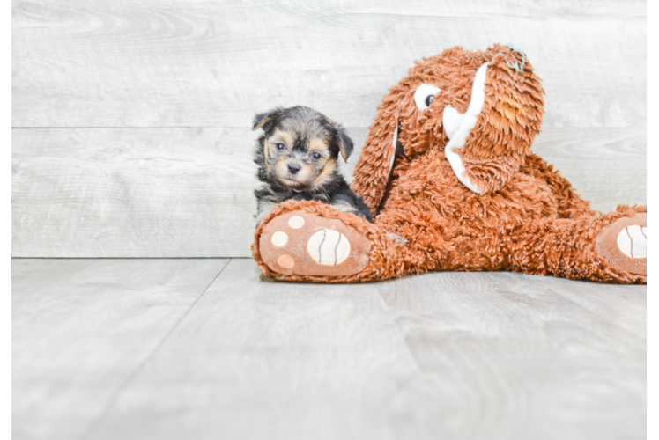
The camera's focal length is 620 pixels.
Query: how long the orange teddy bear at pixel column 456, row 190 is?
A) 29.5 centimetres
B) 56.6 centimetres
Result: B) 56.6 centimetres
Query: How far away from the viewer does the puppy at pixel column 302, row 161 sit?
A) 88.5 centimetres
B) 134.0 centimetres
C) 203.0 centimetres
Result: A) 88.5 centimetres
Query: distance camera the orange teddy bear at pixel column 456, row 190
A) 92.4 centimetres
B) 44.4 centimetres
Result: A) 92.4 centimetres
